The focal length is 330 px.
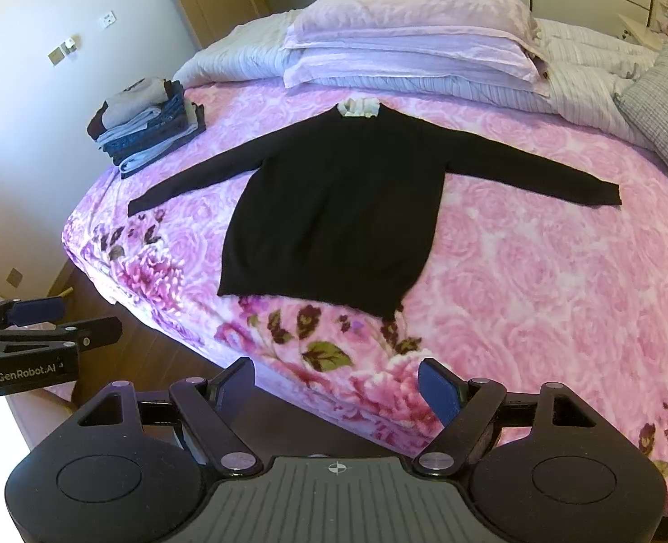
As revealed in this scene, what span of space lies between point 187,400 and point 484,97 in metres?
0.942

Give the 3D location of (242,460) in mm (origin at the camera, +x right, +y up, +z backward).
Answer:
(-18, -37, -58)

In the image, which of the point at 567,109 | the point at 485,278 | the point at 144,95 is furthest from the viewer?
the point at 144,95

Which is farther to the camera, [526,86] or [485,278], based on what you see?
[526,86]

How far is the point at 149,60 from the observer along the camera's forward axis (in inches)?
65.56

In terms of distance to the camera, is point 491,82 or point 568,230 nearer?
point 568,230

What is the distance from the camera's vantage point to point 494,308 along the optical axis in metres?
0.500

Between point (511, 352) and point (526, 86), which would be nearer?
point (511, 352)

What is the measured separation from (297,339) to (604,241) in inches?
24.32

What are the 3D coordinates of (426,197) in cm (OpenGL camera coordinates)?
(18.2, 14.6, -64.5)

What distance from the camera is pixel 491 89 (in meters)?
0.722

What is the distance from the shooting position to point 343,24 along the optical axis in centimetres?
76.8

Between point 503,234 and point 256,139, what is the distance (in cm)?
67.1

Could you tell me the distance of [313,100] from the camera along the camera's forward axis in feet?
3.030

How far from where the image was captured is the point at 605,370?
396mm

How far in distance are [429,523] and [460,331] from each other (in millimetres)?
488

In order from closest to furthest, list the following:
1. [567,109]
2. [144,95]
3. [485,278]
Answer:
[485,278]
[567,109]
[144,95]

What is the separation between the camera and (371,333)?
20.57 inches

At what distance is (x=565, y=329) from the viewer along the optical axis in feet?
1.485

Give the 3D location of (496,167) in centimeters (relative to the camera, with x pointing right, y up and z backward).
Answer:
(35.2, 23.1, -65.7)

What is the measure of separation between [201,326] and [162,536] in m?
0.617

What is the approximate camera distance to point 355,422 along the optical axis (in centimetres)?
54.5

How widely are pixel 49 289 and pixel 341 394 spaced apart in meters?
2.097
